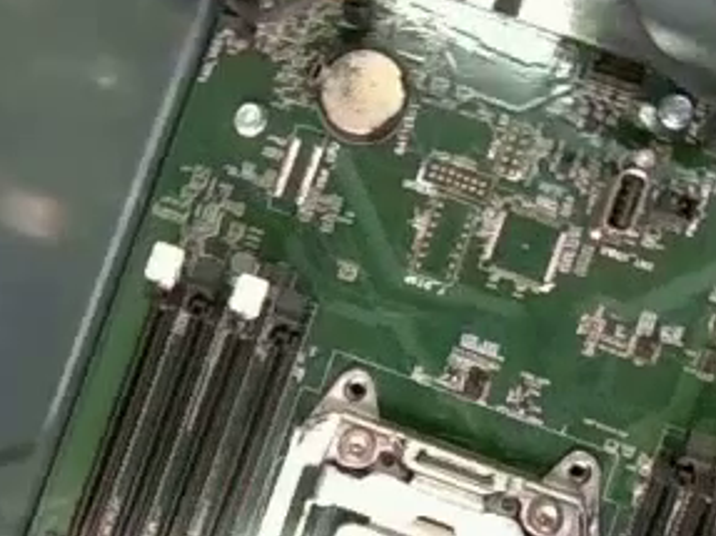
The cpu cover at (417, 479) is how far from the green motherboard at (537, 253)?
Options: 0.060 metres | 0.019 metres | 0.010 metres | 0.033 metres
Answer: 0.060 metres
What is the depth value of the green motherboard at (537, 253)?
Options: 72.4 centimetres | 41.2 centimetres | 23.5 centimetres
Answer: 23.5 centimetres
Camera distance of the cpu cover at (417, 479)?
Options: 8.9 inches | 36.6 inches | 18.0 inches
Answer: 8.9 inches
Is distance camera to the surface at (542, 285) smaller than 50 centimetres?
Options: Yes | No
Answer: Yes
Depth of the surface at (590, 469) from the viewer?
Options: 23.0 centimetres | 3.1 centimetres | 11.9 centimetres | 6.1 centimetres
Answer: 23.0 centimetres
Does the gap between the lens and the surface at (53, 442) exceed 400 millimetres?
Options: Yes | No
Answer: No
